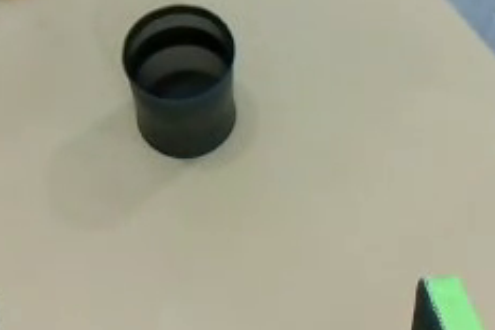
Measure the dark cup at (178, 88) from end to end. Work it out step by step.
Actual span ≈ 12.1 cm
Edges: (178, 5), (178, 157)
Span in the image = 157 − 5 = 152 px
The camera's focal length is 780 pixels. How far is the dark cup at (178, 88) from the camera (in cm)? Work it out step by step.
Depth = focal length × actual span / span in the image = 780 × 12.1 / 152 = 62.1 cm
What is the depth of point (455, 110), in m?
0.628
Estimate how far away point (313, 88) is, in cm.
64.7
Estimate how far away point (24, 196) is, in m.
0.615
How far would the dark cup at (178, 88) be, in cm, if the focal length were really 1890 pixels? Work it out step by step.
Depth = focal length × actual span / span in the image = 1890 × 12.1 / 152 = 150.5 cm
